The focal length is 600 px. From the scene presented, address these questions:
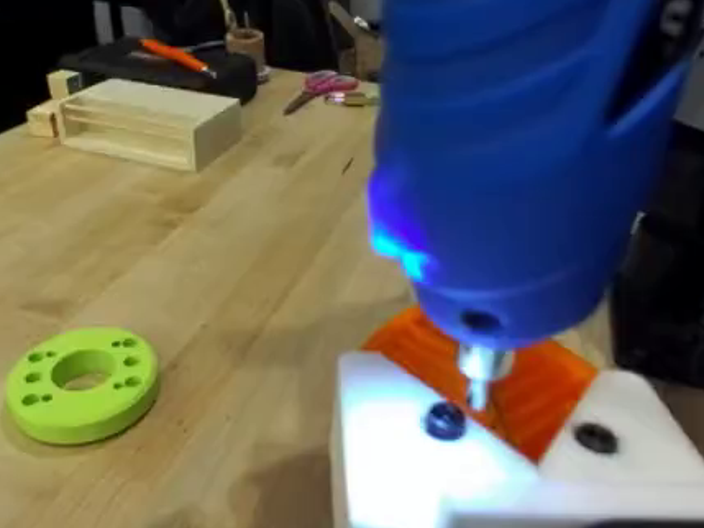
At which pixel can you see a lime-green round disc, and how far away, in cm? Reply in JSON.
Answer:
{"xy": [84, 384], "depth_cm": 36.9}

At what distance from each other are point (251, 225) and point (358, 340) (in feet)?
0.613

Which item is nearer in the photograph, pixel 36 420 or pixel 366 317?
pixel 36 420

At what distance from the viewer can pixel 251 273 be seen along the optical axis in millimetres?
497

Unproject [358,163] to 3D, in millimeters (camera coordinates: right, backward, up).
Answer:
(7, -705, 119)

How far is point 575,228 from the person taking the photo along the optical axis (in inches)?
4.34

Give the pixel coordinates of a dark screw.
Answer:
(442, 423)

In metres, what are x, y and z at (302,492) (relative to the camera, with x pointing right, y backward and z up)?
(-0.027, -0.324, -0.125)

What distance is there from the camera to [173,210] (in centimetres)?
57.7

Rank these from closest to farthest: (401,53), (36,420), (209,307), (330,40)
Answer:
(401,53) → (36,420) → (209,307) → (330,40)

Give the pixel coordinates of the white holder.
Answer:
[447, 477]

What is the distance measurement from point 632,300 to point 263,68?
0.679m

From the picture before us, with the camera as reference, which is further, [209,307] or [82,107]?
[82,107]

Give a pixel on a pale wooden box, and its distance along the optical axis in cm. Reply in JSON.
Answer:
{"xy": [135, 120], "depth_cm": 66.4}

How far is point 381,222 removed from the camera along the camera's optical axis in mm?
97

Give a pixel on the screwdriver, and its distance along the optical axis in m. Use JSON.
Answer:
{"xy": [511, 133], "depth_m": 0.100}

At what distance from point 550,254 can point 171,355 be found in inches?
13.38

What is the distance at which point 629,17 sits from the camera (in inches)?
3.62

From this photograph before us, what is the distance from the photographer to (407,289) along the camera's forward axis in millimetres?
496

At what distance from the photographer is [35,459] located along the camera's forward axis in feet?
1.062

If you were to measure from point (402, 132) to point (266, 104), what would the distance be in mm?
797

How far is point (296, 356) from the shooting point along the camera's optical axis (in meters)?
0.415
